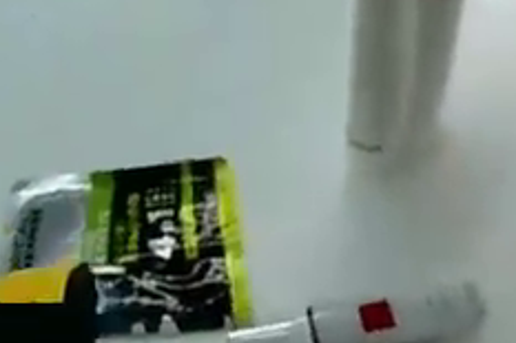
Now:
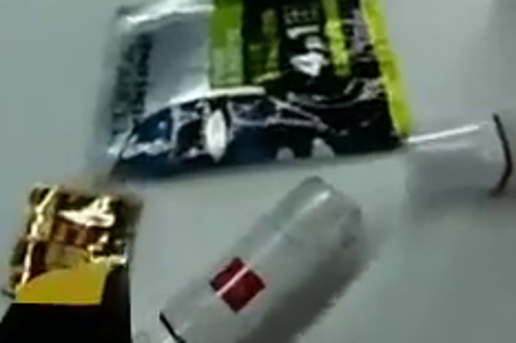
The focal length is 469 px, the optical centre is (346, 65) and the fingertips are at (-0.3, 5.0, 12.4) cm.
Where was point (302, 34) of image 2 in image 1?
[159, 218]
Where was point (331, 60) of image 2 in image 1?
[181, 244]
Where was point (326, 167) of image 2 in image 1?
[173, 341]
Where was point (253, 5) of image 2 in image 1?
[122, 188]
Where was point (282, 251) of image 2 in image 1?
out of view
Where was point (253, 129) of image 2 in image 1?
[113, 305]
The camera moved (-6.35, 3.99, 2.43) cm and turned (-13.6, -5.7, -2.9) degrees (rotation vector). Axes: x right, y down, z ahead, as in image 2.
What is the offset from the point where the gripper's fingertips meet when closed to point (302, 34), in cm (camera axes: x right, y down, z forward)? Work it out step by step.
Same point in image 1: (159, 218)
Lens distortion: too large to triangulate
Estimated depth ≈ 25.3 cm
Right of the camera = (x − centre x) × depth / focal length = (302 − 346) × 25.3 / 469 = -2.4 cm
Down from the camera = (y − centre y) × depth / focal length = (34 − 65) × 25.3 / 469 = -1.7 cm
From the fingertips = (right, down, depth) − fingertips = (-2.4, -1.7, 25.3) − (-0.3, 5.0, 12.4) = (-2.1, -6.7, 12.9) cm
Would the fingertips close on that exact spot? no
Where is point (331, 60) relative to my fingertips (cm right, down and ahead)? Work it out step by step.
Same point in image 1: (181, 244)
Lens distortion: too large to triangulate
Estimated depth ≈ 24.2 cm
Right of the camera = (x − centre x) × depth / focal length = (331 − 346) × 24.2 / 469 = -0.8 cm
Down from the camera = (y − centre y) × depth / focal length = (60 − 65) × 24.2 / 469 = -0.3 cm
From the fingertips = (right, down, depth) − fingertips = (-0.8, -0.3, 24.2) − (-0.3, 5.0, 12.4) = (-0.5, -5.3, 11.8) cm
Would the fingertips close on that exact spot? no
